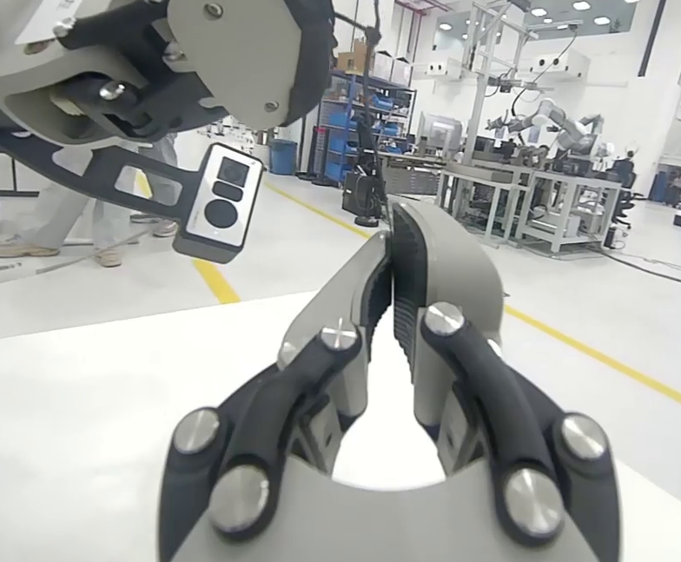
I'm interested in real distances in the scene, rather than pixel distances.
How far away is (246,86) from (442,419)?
0.422 ft

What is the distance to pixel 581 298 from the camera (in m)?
2.591

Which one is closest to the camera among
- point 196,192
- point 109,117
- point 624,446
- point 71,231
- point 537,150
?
point 109,117

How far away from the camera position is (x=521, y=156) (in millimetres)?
3968

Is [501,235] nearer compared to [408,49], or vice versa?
[501,235]

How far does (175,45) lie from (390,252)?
0.330 ft

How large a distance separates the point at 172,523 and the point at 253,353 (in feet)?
1.424

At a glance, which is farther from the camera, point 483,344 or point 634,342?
point 634,342

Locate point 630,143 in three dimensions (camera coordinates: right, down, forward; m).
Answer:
(4.490, -2.114, 5.177)

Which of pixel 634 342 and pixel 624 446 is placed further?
pixel 634 342

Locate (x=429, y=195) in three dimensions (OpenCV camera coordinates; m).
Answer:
(1.148, -1.109, 4.693)

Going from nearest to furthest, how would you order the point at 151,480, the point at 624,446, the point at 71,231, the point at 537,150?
the point at 151,480
the point at 624,446
the point at 71,231
the point at 537,150

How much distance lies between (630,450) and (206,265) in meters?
2.270

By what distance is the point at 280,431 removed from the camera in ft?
0.229

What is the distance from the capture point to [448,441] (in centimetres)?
8.9

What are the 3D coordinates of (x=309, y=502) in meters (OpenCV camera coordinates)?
(-0.004, 0.032, 0.064)

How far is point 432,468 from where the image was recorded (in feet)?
1.208

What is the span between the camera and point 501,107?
4.236 m

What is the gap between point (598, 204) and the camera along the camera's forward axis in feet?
12.067

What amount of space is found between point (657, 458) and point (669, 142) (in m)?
6.158

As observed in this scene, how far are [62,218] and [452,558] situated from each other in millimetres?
2635

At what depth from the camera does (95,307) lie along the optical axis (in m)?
1.918

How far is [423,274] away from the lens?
0.324ft
